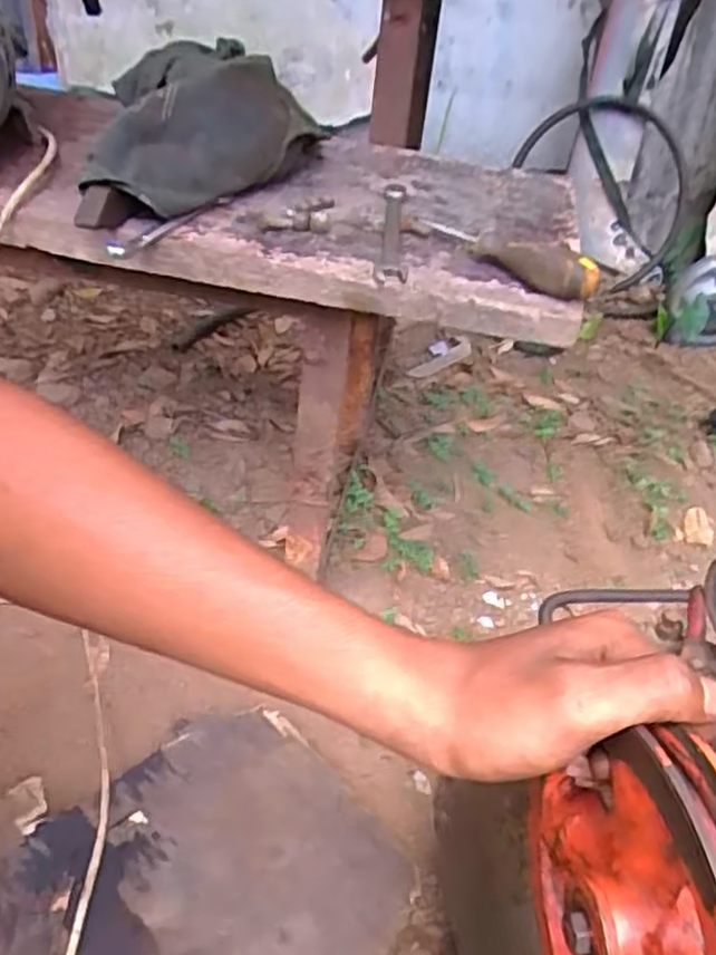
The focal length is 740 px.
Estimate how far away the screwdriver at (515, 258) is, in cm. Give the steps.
Edge pixels: (411, 226), (599, 283)
Actual size across the view ≈ 14.1 cm
Size in pixels = √((599 - 411)² + (283 - 226)²) = 196 px
Depth = focal length × actual size / size in pixels = 740 × 14.1 / 196 = 53.2 cm
